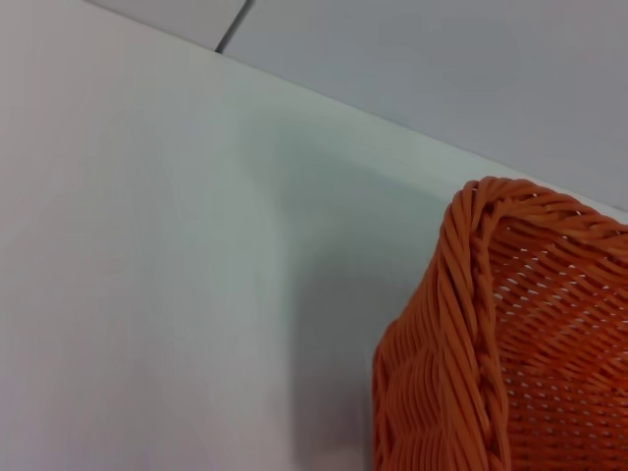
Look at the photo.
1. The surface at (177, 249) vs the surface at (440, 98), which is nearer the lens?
the surface at (177, 249)
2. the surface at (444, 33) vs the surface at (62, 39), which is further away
the surface at (444, 33)
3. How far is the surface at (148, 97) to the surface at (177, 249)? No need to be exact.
3 inches
